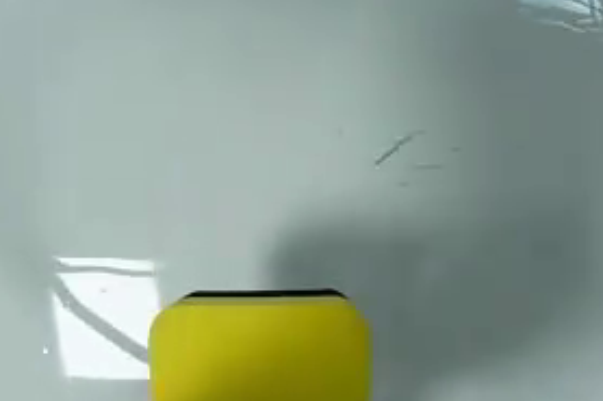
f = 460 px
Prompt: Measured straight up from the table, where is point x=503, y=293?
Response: 0.0 cm

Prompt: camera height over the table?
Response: 16.5 cm

